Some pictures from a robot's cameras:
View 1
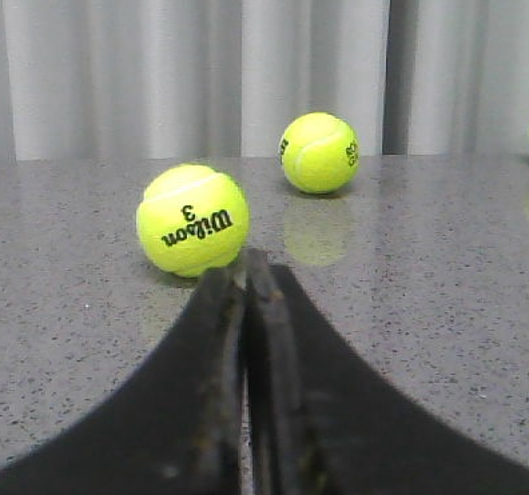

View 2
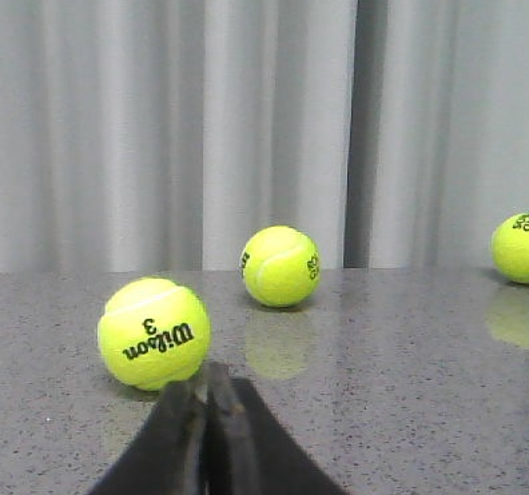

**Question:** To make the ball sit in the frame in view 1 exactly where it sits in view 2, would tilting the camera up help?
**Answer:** yes

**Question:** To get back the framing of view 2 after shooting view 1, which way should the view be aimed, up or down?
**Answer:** up

